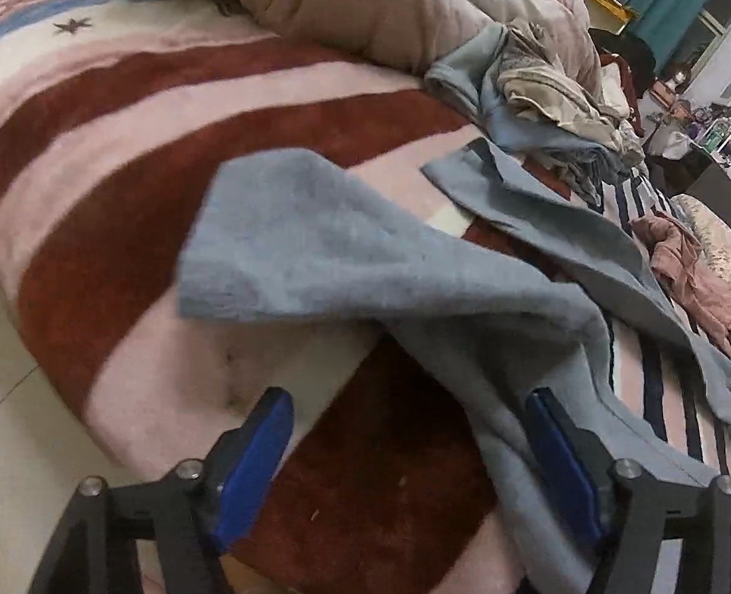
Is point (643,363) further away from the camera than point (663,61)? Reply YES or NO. NO
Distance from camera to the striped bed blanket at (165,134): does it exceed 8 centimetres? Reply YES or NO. YES
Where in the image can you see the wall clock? not visible
